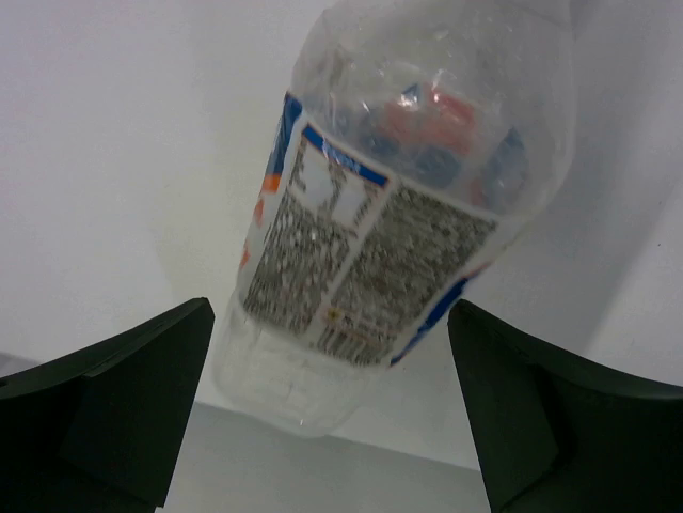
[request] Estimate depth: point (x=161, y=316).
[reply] 124 mm.
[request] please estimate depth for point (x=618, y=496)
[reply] 63 mm.
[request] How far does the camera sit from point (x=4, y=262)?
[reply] 290 mm.
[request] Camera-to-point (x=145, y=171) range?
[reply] 193 mm.
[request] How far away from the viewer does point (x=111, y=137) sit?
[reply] 186 mm.
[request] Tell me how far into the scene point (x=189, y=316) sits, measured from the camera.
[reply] 131 mm.
